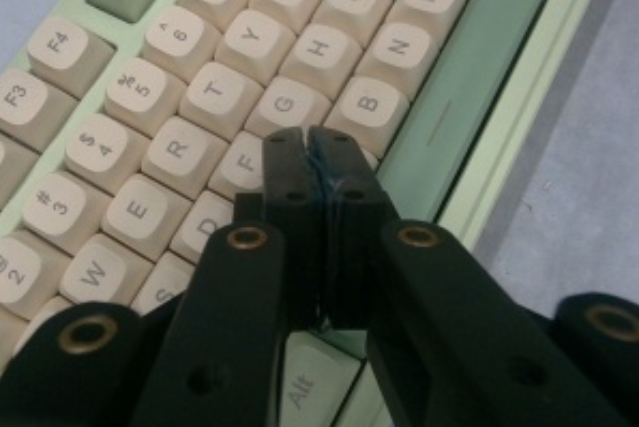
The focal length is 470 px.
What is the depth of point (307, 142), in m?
0.115
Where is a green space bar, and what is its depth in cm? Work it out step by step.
Pixel: (457, 78)
Endpoints: (436, 66), (494, 95)
Apparent size = sqrt((494 - 436)^2 + (95 - 66)^2) = 65 px
True size ≈ 1.6 cm
Distance = focal length * true size / apparent size = 470 * 1.6 / 65 = 11.6 cm
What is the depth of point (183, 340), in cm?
5.7
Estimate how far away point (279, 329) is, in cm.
6.3
